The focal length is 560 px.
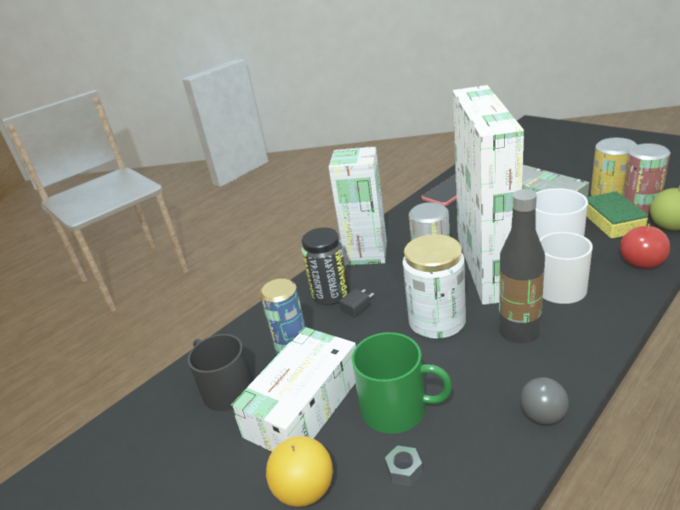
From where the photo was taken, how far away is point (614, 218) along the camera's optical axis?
3.283 ft

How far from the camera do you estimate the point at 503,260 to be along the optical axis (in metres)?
0.769

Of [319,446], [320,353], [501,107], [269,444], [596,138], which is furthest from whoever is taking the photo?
[596,138]

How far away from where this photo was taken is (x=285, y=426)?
2.216ft

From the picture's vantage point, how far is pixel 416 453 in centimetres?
66.9

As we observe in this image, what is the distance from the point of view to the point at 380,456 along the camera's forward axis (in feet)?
2.286

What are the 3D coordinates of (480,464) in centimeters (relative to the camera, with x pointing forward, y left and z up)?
(66.8, -16.8, -25.0)

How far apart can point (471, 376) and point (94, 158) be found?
7.891 ft

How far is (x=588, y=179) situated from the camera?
1.204 meters

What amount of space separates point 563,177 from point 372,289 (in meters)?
0.435

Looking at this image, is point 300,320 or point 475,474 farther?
point 300,320

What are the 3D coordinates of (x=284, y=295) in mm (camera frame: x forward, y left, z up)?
(782, 78, -56)

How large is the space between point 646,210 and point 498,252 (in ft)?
1.271

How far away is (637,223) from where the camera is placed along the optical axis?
100.2 centimetres

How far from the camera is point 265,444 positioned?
72.5 cm

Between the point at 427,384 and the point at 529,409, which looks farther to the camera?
the point at 427,384

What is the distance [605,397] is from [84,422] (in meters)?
1.842
